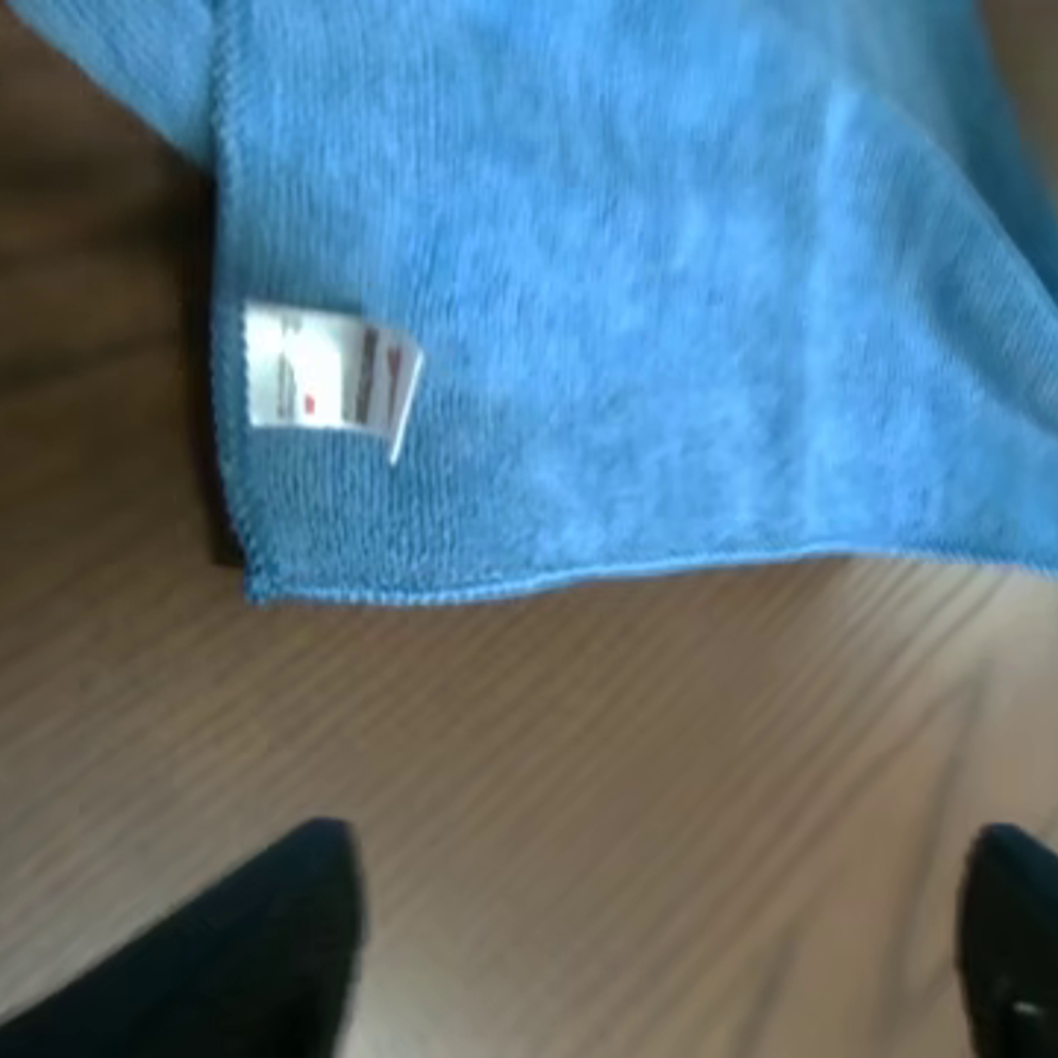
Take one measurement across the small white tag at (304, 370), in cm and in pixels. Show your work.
True size ≈ 2.9 cm
Endpoints: (245, 354), (412, 400)
Size in the image = √((412 − 245)² + (400 − 354)²) = 173 px
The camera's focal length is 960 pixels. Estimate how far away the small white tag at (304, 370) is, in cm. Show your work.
Distance from the camera = focal length × true size ÷ size in the image = 960 × 2.9 ÷ 173 = 16.1 cm
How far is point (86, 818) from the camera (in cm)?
15.0
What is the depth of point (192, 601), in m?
0.16
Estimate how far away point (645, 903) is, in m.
0.21
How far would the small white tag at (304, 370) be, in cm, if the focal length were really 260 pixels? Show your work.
Distance from the camera = focal length × true size ÷ size in the image = 260 × 2.9 ÷ 173 = 4.4 cm
